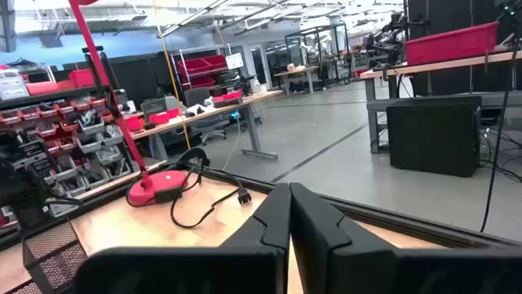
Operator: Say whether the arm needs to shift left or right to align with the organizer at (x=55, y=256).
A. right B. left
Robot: B
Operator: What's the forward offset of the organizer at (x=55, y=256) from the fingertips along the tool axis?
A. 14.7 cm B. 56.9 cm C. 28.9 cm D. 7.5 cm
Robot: A
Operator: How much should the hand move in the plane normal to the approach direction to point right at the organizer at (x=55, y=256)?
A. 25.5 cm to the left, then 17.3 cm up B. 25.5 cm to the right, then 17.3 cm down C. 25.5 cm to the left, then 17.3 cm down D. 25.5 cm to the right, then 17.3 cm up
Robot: C
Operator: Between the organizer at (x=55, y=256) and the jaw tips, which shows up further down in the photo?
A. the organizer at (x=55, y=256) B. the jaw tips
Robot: A
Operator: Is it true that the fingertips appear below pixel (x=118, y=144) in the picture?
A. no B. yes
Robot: B
